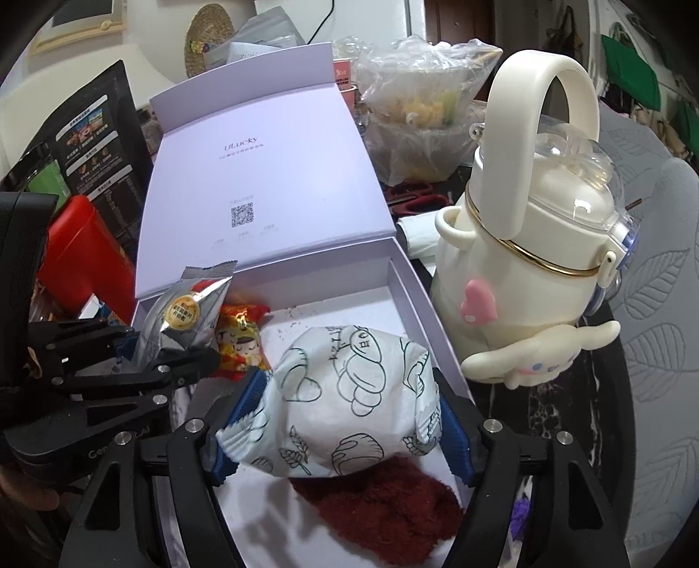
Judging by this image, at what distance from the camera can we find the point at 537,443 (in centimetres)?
6.1

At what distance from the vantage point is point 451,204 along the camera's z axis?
306 millimetres

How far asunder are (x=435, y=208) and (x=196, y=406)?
316 mm

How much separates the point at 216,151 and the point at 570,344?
311 millimetres

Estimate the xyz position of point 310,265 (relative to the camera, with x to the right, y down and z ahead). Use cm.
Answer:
(-2.4, -2.4, 19.7)

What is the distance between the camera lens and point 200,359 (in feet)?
0.466

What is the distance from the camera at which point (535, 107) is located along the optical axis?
0.048 metres

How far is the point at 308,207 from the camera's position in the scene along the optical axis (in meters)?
0.194

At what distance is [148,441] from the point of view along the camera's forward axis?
6.3cm

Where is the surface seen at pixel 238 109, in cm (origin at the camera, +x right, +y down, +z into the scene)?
(-12.0, -21.4, 23.3)

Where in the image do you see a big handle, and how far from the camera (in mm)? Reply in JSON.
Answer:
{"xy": [506, 160], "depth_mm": 66}

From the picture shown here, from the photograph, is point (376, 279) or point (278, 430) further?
point (376, 279)

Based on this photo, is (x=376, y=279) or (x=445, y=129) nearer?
(x=376, y=279)

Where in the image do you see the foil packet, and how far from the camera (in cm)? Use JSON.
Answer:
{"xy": [183, 323], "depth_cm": 13.4}

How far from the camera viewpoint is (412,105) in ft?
0.788

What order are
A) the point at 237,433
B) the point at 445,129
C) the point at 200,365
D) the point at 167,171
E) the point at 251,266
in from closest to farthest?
1. the point at 237,433
2. the point at 200,365
3. the point at 251,266
4. the point at 167,171
5. the point at 445,129

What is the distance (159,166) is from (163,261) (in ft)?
0.418

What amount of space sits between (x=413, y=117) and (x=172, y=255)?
289 mm

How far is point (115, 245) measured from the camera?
0.688 ft
